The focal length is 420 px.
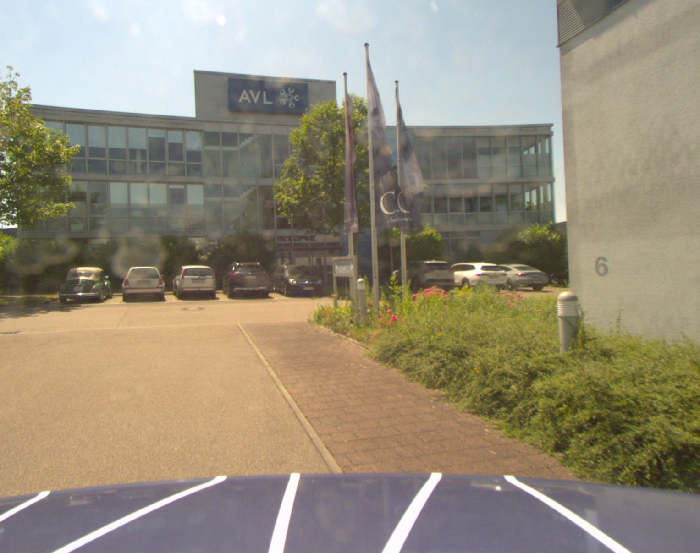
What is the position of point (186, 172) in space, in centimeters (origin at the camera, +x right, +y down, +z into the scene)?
(-1106, -688, 2634)

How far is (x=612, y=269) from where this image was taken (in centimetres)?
887

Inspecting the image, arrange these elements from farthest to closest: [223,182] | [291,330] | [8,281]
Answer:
[223,182] > [8,281] > [291,330]

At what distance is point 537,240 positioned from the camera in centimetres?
2944

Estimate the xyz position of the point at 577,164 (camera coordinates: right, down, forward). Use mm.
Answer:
(4658, -2369, 9471)

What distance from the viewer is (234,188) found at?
2956cm

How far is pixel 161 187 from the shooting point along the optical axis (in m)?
25.8

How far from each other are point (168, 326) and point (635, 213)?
10.8 meters

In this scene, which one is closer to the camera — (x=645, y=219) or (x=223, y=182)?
(x=645, y=219)

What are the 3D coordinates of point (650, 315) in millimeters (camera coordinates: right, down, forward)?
(5208, 673, 8229)

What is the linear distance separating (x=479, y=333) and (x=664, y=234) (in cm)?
438

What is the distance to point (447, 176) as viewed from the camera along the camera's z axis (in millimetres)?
32587

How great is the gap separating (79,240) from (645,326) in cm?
2806

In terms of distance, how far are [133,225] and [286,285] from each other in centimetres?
1285

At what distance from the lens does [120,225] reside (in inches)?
972

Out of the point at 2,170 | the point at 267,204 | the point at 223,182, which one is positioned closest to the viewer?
the point at 2,170

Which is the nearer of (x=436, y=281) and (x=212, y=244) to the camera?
(x=436, y=281)

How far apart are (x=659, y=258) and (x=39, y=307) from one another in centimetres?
1819

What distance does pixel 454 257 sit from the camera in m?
33.2

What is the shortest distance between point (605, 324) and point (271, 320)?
26.9 ft

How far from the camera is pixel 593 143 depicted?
9062mm

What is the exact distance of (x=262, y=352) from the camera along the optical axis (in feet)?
25.3

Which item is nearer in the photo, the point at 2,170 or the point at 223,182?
the point at 2,170
